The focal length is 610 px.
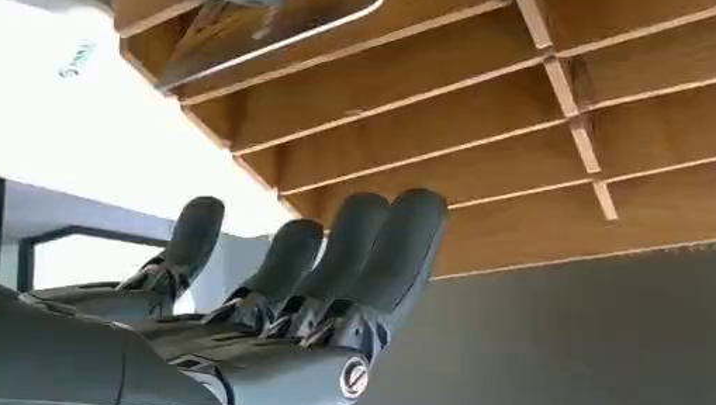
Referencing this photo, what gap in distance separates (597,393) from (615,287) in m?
0.05

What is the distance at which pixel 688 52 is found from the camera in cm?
15.8

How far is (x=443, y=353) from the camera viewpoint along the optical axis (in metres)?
0.33

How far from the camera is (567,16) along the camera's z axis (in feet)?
0.50

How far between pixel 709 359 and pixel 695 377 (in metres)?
0.01

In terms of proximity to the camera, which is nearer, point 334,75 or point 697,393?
point 334,75

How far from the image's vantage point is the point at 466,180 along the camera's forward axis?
0.668ft

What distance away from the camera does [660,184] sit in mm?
203

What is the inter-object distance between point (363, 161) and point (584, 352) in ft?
0.55

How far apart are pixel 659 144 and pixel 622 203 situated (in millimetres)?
32

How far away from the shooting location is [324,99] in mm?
181

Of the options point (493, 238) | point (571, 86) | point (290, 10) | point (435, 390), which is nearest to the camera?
point (290, 10)

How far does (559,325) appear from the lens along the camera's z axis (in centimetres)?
31.0

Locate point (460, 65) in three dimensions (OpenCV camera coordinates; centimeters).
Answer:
(2.7, -3.6, 16.3)

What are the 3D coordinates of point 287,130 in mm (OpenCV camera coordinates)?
(-22, -22, 185)

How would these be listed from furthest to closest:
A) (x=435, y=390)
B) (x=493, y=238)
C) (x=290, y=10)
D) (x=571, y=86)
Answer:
1. (x=435, y=390)
2. (x=493, y=238)
3. (x=571, y=86)
4. (x=290, y=10)

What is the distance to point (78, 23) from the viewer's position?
0.793 feet

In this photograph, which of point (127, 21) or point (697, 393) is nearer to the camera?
point (127, 21)

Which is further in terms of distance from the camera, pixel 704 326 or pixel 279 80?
pixel 704 326

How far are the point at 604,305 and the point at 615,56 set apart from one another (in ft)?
0.57

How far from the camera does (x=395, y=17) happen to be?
0.15 m

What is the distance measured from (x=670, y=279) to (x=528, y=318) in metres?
0.07

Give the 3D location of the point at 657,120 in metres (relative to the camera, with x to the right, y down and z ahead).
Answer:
(0.086, -0.024, 0.182)
